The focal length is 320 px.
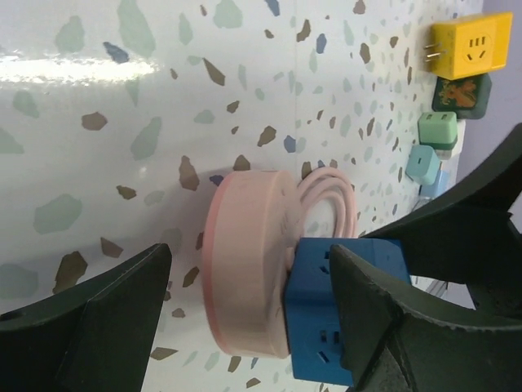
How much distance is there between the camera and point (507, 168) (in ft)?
0.510

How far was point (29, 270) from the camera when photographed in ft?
0.429

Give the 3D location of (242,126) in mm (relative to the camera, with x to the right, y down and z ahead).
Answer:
(-15, -45, 199)

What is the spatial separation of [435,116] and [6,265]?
0.450 metres

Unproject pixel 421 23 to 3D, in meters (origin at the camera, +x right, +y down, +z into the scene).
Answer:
(0.184, -0.206, 0.370)

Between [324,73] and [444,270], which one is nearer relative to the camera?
[444,270]

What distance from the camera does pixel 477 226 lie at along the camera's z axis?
17.4 centimetres

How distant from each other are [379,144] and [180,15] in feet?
0.840

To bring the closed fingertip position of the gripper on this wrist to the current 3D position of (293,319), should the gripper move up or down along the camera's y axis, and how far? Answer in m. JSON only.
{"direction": "down", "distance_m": 0.035}

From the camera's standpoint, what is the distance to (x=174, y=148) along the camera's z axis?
16.8 centimetres

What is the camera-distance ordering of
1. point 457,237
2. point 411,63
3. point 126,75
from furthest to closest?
1. point 411,63
2. point 457,237
3. point 126,75

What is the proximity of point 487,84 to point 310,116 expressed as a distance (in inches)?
12.41

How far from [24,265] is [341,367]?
0.491 ft

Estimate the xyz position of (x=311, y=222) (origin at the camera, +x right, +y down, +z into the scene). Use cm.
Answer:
(4.0, 2.1, 27.8)

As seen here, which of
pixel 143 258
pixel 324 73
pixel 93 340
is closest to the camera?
pixel 93 340

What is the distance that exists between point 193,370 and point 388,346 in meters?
0.169

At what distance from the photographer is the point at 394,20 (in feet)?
1.045

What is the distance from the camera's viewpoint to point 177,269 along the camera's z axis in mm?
184

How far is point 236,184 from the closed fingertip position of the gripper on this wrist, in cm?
3.3

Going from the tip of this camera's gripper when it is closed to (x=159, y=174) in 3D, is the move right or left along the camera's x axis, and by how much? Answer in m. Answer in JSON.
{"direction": "left", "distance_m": 0.047}

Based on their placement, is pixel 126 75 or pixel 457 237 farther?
pixel 457 237

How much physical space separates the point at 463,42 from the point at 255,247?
36.3cm

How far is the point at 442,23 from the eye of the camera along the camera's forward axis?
1.199 ft

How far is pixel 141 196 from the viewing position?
6.30 inches

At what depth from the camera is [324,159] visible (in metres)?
0.274

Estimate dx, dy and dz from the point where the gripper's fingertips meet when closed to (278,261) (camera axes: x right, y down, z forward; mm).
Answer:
(14, 6, 6)

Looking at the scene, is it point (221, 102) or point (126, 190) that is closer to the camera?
point (126, 190)
